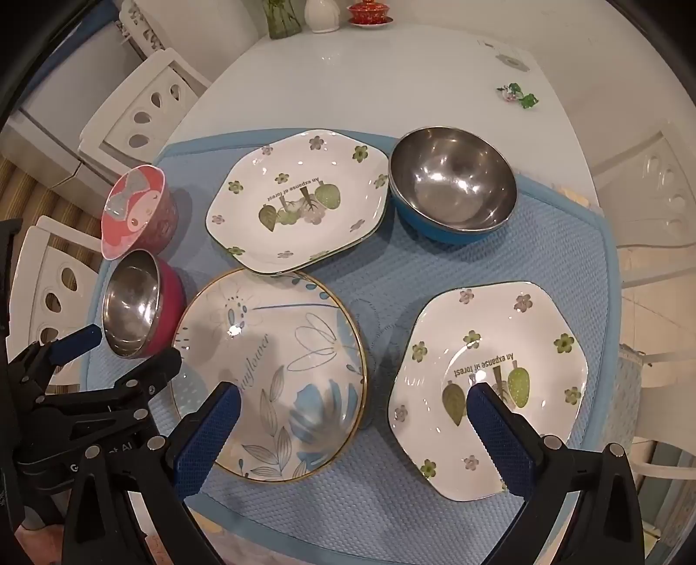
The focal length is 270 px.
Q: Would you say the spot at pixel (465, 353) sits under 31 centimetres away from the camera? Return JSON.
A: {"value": true}
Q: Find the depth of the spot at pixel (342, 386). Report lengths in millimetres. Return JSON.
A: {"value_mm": 191}
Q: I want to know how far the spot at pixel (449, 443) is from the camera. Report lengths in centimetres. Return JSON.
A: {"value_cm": 16.9}
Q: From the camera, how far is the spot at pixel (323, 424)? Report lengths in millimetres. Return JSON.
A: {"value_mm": 189}
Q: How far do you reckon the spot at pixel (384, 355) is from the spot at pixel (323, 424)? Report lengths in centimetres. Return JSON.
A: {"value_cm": 7.2}
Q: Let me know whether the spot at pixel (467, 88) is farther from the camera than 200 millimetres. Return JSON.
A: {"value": true}
